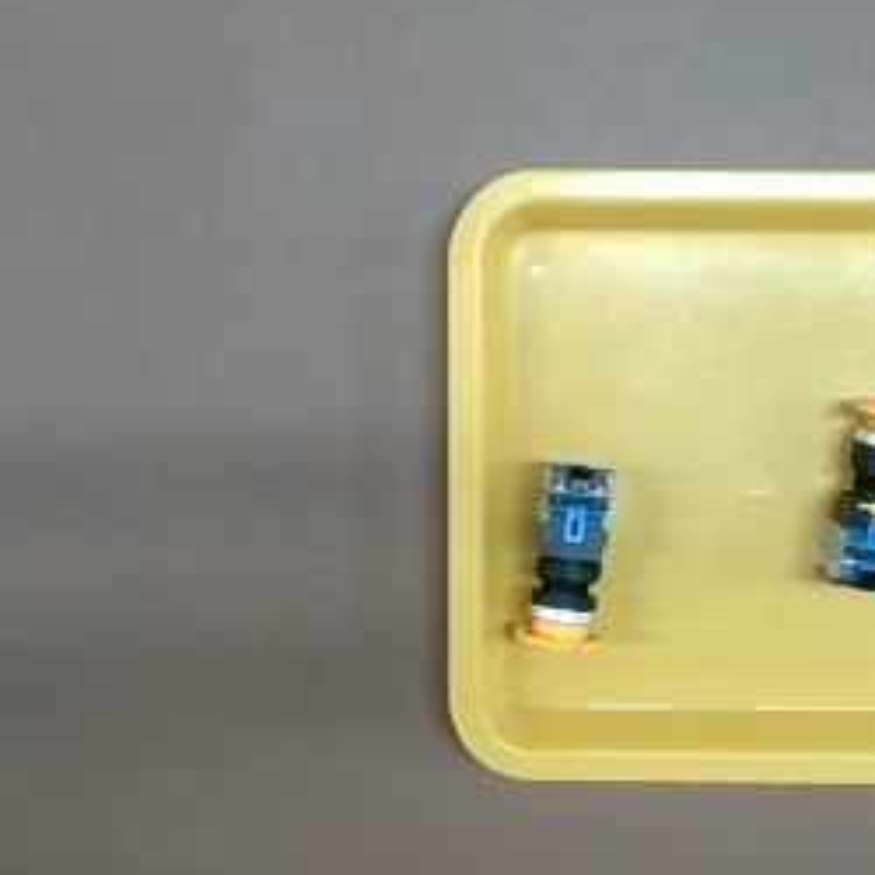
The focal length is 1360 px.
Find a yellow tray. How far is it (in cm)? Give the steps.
Location: (666, 330)
Endpoints: (848, 173), (848, 778)
Size in the image = 778 − 173 = 605 px
Real size ≈ 26.3 cm
Distance = focal length × real size ÷ size in the image = 1360 × 26.3 ÷ 605 = 59.1 cm
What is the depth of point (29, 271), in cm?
59.7
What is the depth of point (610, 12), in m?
0.574
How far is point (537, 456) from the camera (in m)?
0.607
